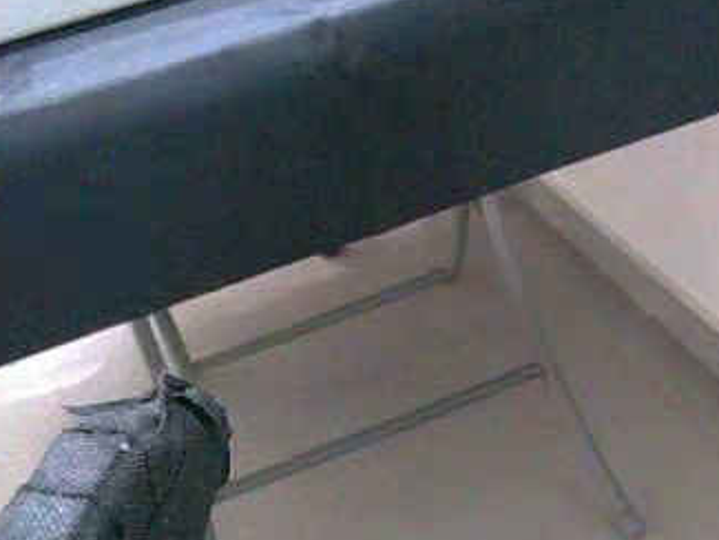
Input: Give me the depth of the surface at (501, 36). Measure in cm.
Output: about 40.8 cm
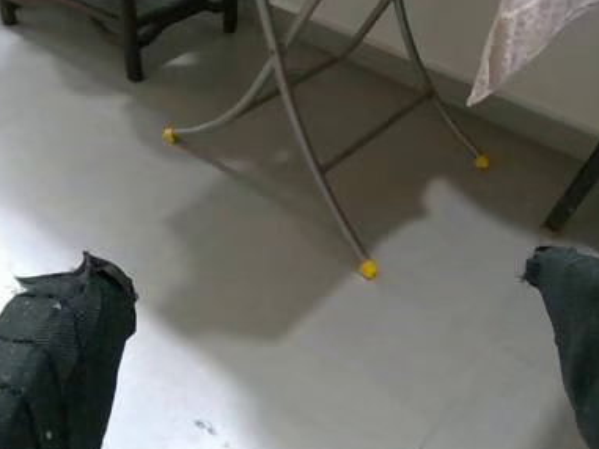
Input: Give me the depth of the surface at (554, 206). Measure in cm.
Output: about 135.4 cm
